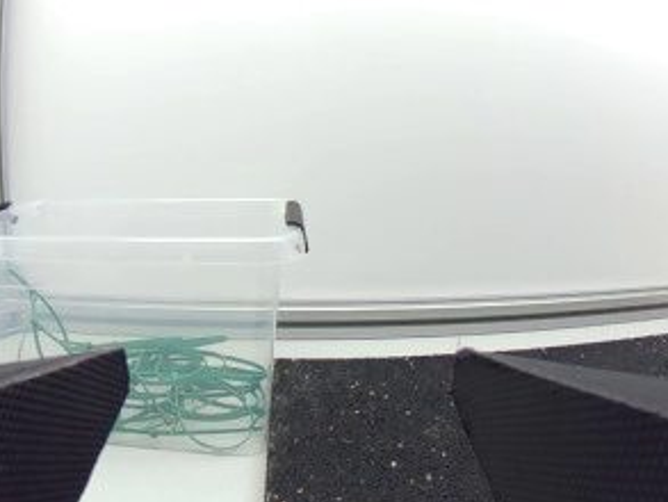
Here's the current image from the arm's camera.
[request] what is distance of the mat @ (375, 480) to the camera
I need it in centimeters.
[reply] 33
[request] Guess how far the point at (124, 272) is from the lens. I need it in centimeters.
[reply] 32
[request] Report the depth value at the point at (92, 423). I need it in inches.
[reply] 3
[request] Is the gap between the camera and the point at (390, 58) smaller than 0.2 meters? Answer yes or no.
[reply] no
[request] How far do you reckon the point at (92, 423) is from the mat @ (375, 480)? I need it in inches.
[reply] 11
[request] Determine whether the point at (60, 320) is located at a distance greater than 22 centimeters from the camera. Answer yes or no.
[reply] yes
